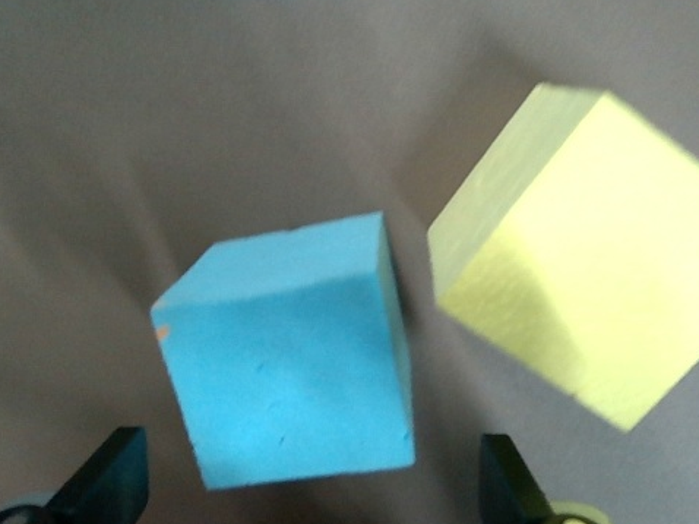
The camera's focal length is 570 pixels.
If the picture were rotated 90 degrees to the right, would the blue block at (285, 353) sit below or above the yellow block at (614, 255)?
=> Above.
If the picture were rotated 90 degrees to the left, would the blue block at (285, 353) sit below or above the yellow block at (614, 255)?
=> Below.
